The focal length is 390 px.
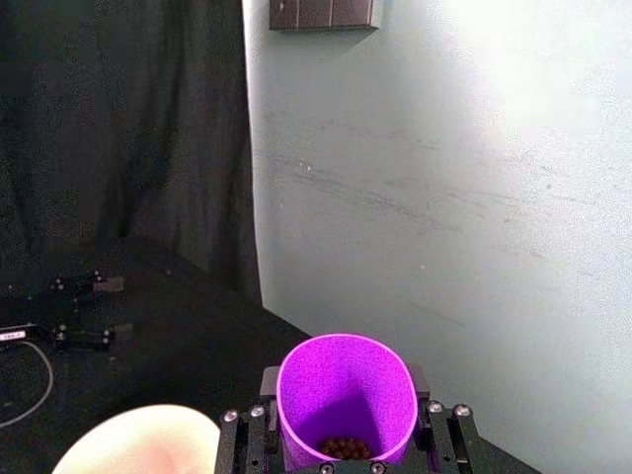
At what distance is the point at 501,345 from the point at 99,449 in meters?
0.66

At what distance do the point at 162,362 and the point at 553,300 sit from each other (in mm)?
620

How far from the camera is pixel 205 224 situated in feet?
3.32

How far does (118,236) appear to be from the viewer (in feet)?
2.96

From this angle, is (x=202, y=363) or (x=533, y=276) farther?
(x=533, y=276)

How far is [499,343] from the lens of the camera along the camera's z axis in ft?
2.36

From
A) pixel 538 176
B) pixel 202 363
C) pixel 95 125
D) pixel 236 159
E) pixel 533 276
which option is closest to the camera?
pixel 202 363

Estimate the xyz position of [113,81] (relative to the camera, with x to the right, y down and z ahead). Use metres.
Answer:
(-0.412, -0.318, 0.785)

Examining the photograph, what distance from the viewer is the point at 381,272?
853 millimetres

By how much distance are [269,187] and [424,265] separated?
458 mm

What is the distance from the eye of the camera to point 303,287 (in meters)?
1.04

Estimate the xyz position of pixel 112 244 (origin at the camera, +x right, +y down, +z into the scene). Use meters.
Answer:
(-0.452, 0.015, 0.860)

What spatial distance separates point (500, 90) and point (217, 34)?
0.60 metres

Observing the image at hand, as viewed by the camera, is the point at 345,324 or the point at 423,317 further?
the point at 345,324

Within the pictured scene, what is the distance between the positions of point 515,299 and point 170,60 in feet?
2.77

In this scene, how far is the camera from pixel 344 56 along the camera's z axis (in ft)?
2.57

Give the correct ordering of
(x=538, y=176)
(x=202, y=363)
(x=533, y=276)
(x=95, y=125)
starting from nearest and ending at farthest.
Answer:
(x=202, y=363), (x=538, y=176), (x=533, y=276), (x=95, y=125)

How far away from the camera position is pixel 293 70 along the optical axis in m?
0.88

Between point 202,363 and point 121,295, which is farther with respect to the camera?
point 121,295

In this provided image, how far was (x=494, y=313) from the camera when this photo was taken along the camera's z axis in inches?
27.99

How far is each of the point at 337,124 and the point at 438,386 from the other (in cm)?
60.4

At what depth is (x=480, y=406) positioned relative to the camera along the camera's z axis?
2.557ft

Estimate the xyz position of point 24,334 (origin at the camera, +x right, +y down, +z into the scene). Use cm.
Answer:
(-30.3, 10.1, 40.1)
